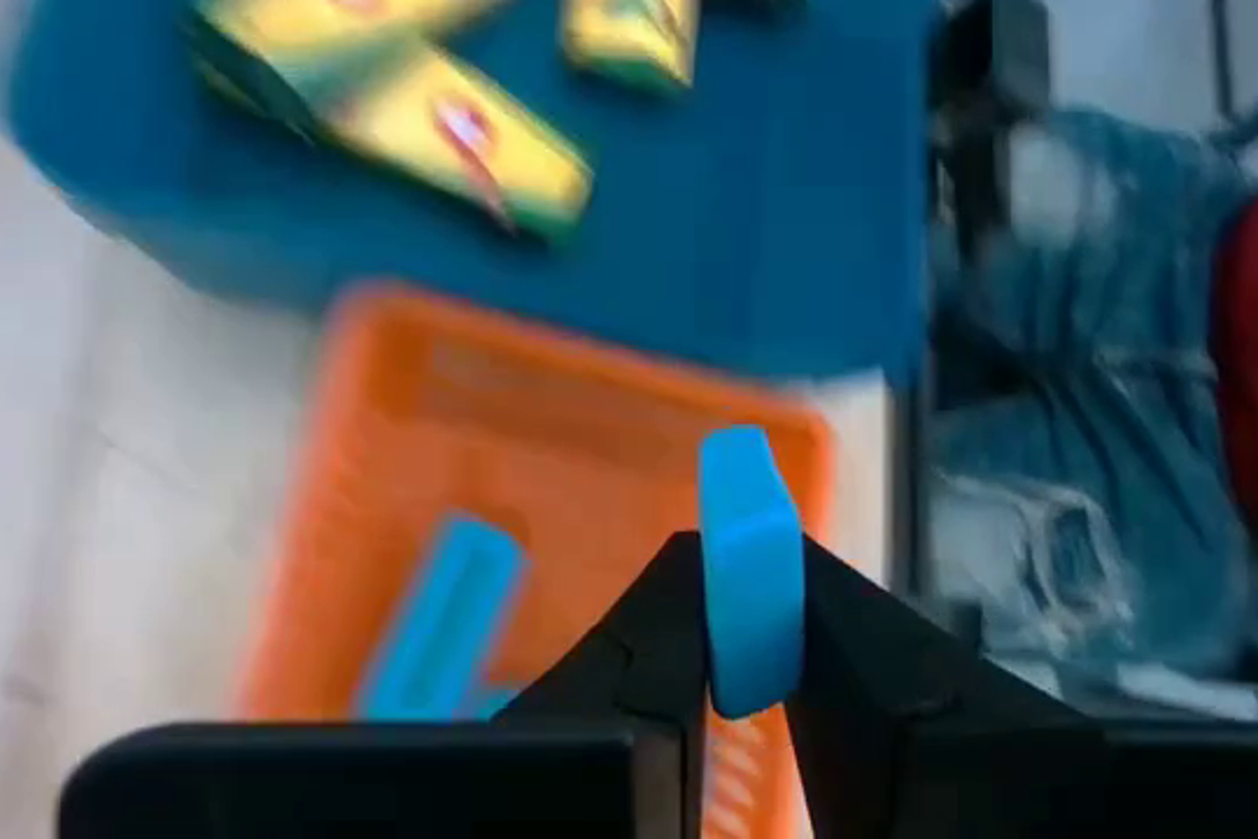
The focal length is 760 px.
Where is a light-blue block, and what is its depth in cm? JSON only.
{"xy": [746, 511], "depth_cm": 8.3}
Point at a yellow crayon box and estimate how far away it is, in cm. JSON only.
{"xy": [648, 38], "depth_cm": 22.7}
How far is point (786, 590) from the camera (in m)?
0.082
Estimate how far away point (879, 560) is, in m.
0.237
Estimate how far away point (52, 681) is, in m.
0.162
